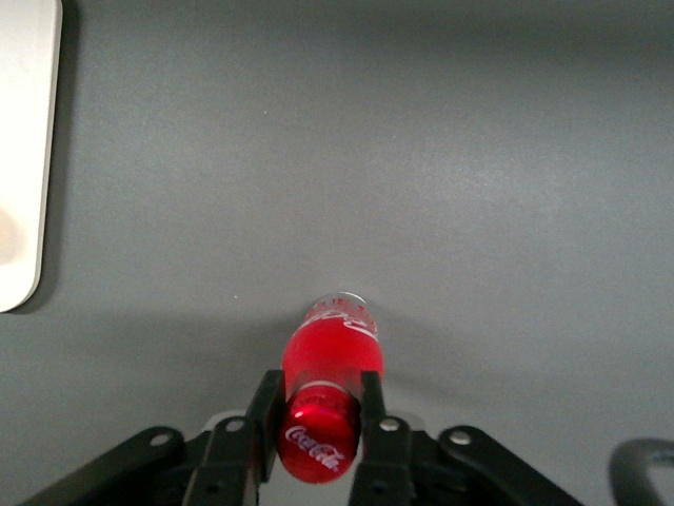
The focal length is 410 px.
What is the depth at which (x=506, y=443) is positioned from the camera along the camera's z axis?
0.31m

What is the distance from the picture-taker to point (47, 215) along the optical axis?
31.1 centimetres

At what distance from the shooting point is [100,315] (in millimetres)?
312

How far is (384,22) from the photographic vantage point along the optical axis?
0.30m

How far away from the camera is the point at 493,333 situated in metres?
0.31

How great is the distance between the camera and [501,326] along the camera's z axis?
309mm

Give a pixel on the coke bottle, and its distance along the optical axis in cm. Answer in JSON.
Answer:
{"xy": [330, 364], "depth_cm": 15.8}

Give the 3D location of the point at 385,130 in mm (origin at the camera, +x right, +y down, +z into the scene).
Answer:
(33, -93, 306)

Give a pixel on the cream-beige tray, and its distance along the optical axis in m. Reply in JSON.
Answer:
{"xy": [22, 159], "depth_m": 0.307}

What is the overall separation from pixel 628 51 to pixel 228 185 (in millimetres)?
318

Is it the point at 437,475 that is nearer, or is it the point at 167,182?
the point at 437,475

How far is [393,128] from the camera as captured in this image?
30.6 cm

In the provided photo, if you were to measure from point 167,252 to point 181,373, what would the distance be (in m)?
0.09

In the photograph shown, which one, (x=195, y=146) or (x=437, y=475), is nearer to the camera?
(x=437, y=475)

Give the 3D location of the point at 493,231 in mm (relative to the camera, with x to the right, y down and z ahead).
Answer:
(115, -17, 307)

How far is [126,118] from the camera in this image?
30.8 centimetres

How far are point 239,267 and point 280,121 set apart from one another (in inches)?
4.52

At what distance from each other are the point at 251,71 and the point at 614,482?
420mm
